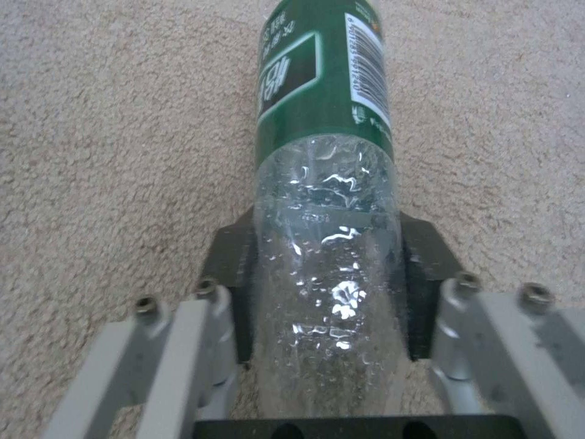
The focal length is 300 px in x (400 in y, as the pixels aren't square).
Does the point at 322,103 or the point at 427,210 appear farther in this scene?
the point at 427,210

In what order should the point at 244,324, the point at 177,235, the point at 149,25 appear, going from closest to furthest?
1. the point at 244,324
2. the point at 177,235
3. the point at 149,25

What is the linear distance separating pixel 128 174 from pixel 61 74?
0.068 metres

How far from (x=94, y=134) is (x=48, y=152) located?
0.91 inches

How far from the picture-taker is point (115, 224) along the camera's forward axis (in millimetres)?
150

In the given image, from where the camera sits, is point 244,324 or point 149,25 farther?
point 149,25

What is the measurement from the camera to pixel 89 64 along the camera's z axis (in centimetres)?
17.9

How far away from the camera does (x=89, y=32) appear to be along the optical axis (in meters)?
0.186

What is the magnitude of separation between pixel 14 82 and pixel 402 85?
0.232 m

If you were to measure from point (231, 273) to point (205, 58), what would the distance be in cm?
13.9

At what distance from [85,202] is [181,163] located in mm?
50

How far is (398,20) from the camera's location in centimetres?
21.1

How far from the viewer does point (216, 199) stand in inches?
6.38

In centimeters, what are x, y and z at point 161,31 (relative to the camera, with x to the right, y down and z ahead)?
(-8.7, -9.4, 19.4)

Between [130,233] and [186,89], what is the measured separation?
75 millimetres

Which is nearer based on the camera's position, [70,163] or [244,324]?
[244,324]

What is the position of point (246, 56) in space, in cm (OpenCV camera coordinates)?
(-3.0, -8.2, 19.5)

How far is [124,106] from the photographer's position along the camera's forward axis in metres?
0.173

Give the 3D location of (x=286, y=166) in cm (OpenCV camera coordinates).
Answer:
(-0.2, -1.4, 10.4)

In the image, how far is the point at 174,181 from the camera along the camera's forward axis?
0.533 feet

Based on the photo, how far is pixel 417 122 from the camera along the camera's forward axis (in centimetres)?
18.2

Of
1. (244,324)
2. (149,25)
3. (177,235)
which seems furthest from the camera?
(149,25)

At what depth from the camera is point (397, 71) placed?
19.5 centimetres
